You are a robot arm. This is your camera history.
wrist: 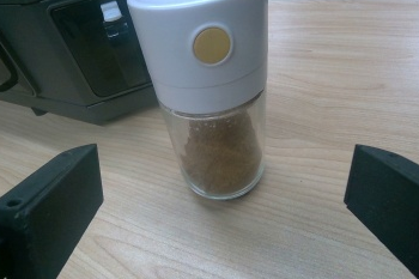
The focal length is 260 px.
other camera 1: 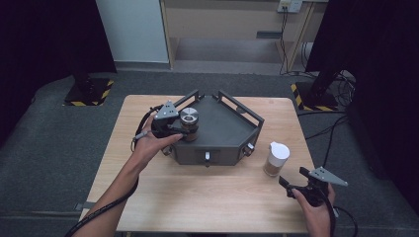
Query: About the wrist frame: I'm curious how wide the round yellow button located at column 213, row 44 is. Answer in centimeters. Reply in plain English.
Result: Something like 1.4 centimetres.
